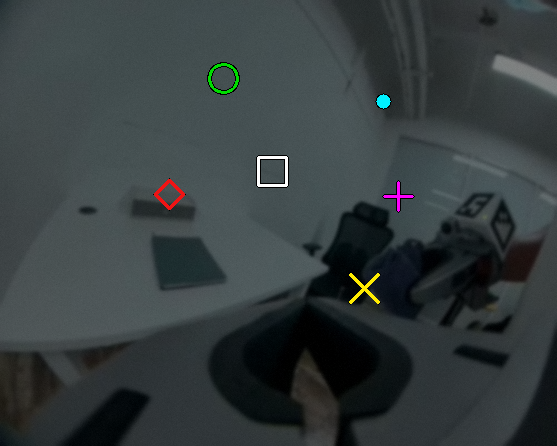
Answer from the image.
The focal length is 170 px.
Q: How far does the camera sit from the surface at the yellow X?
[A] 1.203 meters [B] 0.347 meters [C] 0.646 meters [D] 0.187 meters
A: A
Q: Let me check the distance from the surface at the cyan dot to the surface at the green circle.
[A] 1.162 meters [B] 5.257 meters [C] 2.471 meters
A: C
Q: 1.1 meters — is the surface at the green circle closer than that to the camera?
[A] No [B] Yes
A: B
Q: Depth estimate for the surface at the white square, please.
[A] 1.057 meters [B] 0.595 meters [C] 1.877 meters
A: A
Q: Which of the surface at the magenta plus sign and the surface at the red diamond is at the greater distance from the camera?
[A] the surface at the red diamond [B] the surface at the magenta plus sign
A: B
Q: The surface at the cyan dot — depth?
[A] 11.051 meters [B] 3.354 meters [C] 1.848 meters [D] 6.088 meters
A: C
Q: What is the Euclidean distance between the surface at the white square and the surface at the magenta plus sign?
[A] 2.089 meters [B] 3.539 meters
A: A
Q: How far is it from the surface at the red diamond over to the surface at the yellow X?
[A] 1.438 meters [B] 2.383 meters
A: A
